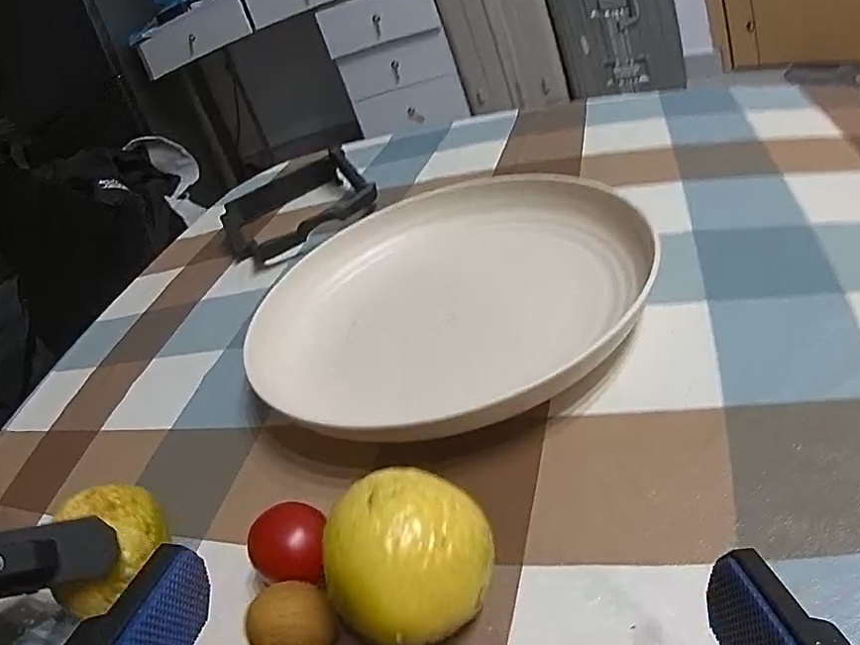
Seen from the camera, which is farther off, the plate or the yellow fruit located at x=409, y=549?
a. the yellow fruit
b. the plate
b.
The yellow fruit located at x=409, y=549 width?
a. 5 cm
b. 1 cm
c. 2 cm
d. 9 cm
a.
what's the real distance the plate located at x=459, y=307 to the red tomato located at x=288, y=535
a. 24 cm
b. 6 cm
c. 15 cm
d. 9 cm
c.
